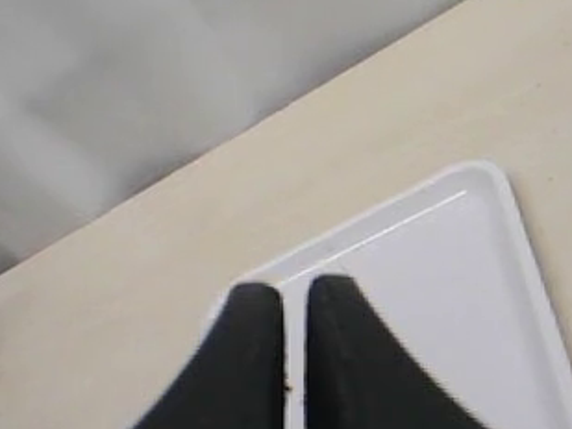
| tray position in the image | (482, 283) |
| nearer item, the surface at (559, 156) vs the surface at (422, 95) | surface at (559, 156) |
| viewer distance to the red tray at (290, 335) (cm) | red tray not found |
